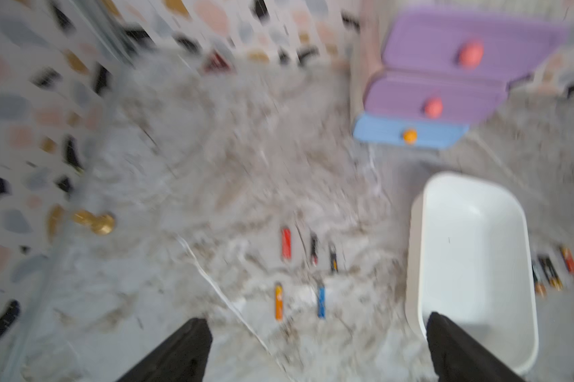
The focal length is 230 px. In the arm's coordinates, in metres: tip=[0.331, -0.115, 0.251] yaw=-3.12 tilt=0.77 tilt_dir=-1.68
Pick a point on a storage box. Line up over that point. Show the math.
Storage box: pixel (414, 255)
Where the gripper would land: (297, 288)
Error right in the image ≈ 0.171 m
Error up in the image ≈ 0.042 m
Image right, in the arm's axes = (cos(yaw), sin(yaw)) = (cos(-3.12), sin(-3.12)) = (-1.000, -0.022)
Image up, in the arm's axes = (-sin(yaw), cos(yaw)) = (0.022, -1.000)
Move = error right × image right + error up × image up = 0.171 × (-1.000, -0.022) + 0.042 × (0.022, -1.000) = (-0.170, -0.046) m
New position = tip + move = (0.331, -0.115) + (-0.170, -0.046) = (0.161, -0.161) m
Length of the move = √((-0.170)² + (-0.046)²) = 0.176 m
Lined up before moving (within 0.02 m)? 0.176 ≥ 0.02, so no
